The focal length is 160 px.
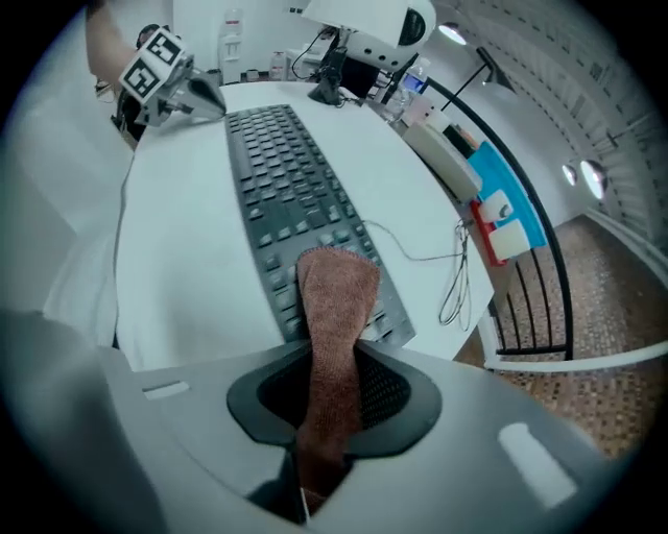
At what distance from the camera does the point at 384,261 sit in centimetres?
19.5

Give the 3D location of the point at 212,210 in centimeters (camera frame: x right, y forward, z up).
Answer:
(-14.1, 14.8, 6.1)

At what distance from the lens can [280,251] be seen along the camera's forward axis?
5.64 inches

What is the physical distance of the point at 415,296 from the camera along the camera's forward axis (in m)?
0.195

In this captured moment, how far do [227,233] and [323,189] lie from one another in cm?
11.8

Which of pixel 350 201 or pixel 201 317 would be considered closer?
pixel 201 317

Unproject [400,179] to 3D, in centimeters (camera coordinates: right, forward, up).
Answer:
(12.1, 26.4, 15.8)

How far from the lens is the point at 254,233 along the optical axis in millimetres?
142

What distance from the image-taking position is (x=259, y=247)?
5.48 inches

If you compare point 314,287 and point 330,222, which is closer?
point 314,287

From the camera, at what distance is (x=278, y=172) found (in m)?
0.165

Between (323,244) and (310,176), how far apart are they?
0.091 metres

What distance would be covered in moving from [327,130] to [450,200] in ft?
1.061

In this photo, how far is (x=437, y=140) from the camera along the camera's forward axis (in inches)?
11.53

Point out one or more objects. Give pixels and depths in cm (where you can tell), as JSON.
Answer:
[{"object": "keyboard cable", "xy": [418, 259]}, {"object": "brown cloth", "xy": [336, 304], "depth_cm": 10.2}]

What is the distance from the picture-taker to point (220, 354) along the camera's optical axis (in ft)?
0.372

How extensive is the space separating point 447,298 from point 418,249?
90mm

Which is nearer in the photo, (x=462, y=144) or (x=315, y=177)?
(x=315, y=177)
